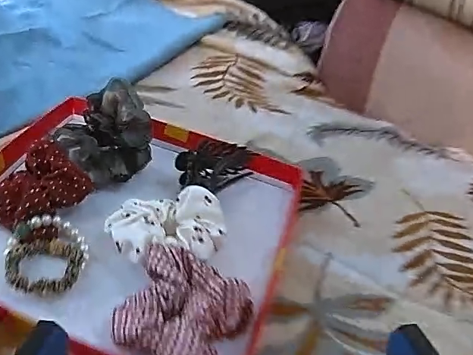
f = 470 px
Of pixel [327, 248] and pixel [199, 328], pixel [327, 248] is lower.
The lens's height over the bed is 27cm.
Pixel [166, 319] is 3cm above the bed.
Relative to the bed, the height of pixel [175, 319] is 3cm.
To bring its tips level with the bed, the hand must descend 17cm.
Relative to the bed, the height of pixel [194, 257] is 3cm.
